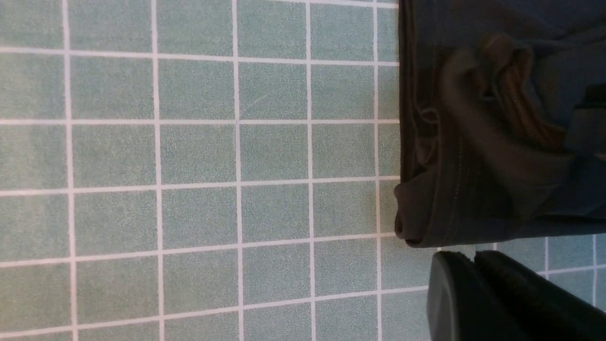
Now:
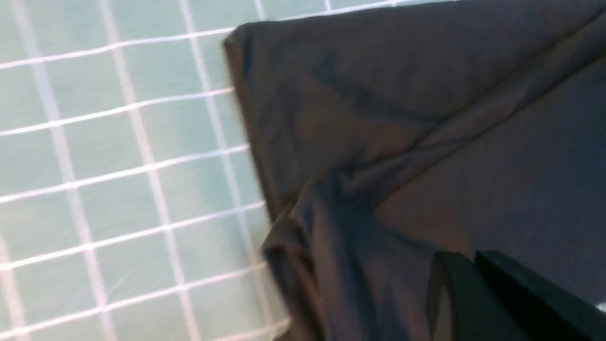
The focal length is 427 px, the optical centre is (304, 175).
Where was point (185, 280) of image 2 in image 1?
[313, 115]
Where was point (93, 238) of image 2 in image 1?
[239, 54]
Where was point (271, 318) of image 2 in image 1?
[381, 171]
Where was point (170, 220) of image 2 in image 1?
[312, 55]
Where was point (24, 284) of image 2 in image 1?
[168, 78]
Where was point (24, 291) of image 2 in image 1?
[166, 86]
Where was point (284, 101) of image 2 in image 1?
out of view
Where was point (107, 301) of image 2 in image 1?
[241, 116]
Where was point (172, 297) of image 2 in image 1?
[299, 128]
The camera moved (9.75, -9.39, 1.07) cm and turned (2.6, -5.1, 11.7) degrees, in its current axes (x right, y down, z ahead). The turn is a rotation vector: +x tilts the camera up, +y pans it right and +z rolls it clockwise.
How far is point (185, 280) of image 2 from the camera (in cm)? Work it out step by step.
Match in image 1: (313, 115)
Lens distortion: small
Without the rotation = (313, 115) rotated by (-2.6, 5.1, -11.7) degrees = (340, 130)
Shift in x = 340 - 185 = 155 px
Pixels from centre = 340 - 304 = 36 px
Depth = (focal length * move right - pixels from centre * move ahead) / shift = (427 * 9.75 - 36 * 1.07) / 155 = (4163.25 - 38.52) / 155 = 4124.73 / 155 = 26.6 cm
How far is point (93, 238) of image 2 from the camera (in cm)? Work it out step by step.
Match in image 1: (239, 54)
Lens distortion: small
Without the rotation = (239, 54) rotated by (-2.6, 5.1, -11.7) degrees = (257, 87)
Shift in x = 257 - 93 = 164 px
Pixels from centre = 257 - 304 = -47 px
Depth = (focal length * move right - pixels from centre * move ahead) / shift = (427 * 9.75 - (-47) * 1.07) / 164 = (4163.25 - (-50.29)) / 164 = 4213.54 / 164 = 25.7 cm
